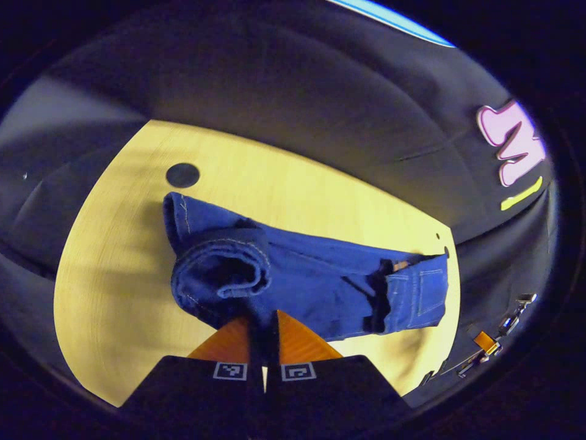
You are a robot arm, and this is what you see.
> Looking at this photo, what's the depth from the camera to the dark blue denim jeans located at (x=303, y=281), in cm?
Relative to the camera, the dark blue denim jeans located at (x=303, y=281) sits at a depth of 28 cm.
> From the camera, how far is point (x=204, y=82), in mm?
From the lens, point (x=204, y=82) is about 184 mm away.
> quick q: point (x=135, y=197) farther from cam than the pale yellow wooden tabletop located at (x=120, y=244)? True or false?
True.
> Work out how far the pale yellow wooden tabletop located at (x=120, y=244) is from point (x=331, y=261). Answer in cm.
The distance separating the pale yellow wooden tabletop located at (x=120, y=244) and point (x=331, y=261) is roughly 33 cm.
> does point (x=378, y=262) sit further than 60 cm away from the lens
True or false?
False.
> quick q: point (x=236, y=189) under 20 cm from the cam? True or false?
False.
